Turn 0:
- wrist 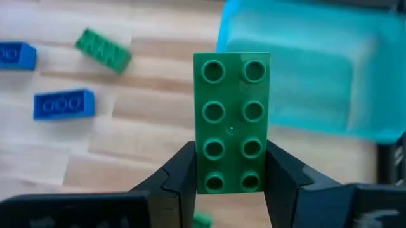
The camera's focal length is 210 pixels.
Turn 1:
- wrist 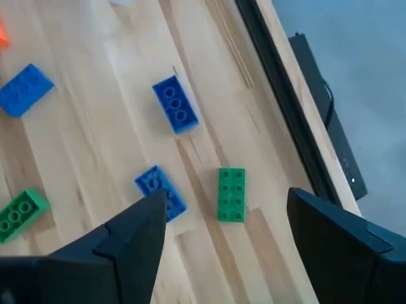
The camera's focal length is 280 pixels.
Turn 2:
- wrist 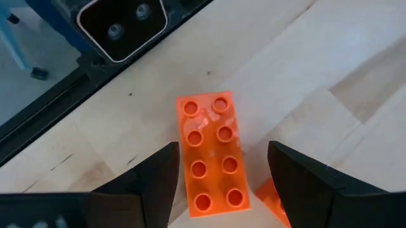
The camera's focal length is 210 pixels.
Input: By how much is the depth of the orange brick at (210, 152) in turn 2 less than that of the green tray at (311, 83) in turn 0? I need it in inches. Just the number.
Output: 6
